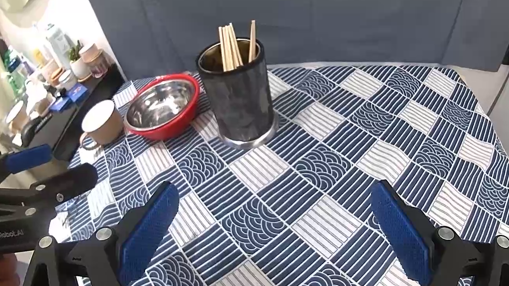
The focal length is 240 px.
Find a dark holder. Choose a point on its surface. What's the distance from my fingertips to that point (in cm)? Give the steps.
Where the fingertips would meet: pixel (273, 183), depth ≈ 12.9 cm
Dark holder: pixel (238, 95), depth ≈ 34.5 cm
Ahead = object depth − fingertip depth = 34.5 − 12.9 = 21.6 cm
Right of the fingertips ≈ -4.8 cm
Down from the fingertips ≈ -6.8 cm
Straight-line distance = √(ahead² + right² + down²) = √(21.6² + (-4.8)² + (-6.8)²) = 23.1 cm
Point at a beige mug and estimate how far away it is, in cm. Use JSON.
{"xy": [101, 123], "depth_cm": 42.8}
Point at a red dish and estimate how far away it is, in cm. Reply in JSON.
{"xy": [178, 125], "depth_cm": 42.5}
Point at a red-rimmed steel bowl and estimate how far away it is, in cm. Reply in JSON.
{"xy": [162, 109], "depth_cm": 50.3}
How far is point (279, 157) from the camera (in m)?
0.401
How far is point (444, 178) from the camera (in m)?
0.314
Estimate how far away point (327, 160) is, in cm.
38.5
